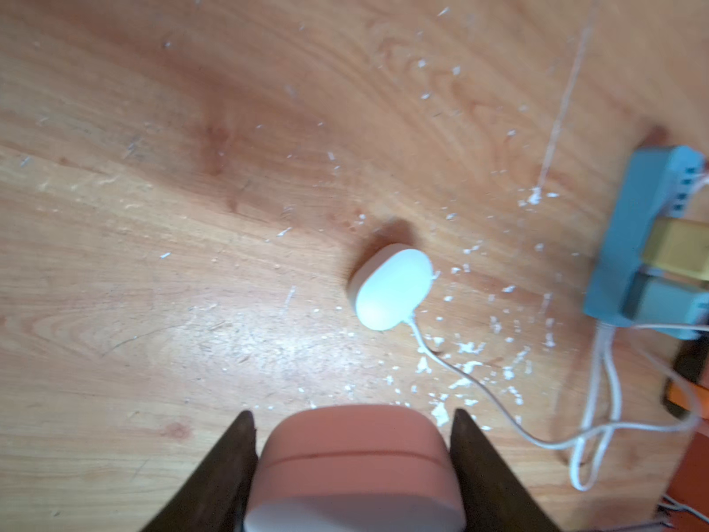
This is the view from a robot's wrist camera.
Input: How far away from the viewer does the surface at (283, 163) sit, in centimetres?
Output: About 17.5 centimetres.
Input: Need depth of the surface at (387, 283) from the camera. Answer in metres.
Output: 0.191 metres from the camera.
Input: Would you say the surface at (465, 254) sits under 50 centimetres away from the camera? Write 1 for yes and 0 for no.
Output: 1
